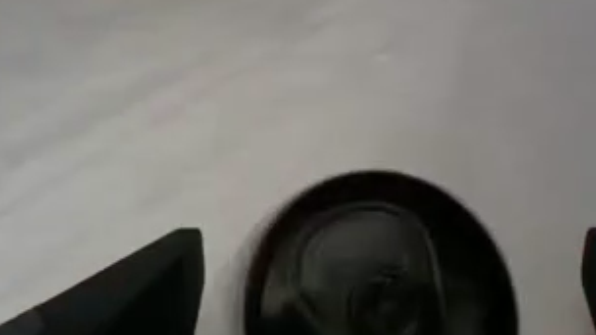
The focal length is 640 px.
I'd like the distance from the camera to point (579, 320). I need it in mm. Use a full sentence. Point (579, 320) has a depth from the camera of 305 millimeters.
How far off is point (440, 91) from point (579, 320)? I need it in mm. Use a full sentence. The direct distance between point (579, 320) and point (440, 91) works out to 132 millimeters.
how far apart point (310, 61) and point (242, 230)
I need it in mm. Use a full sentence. Measured point to point, point (310, 61) and point (242, 230) are 89 millimeters apart.
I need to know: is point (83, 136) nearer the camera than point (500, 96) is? Yes.
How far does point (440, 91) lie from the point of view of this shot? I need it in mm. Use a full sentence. The depth of point (440, 91) is 320 millimeters.
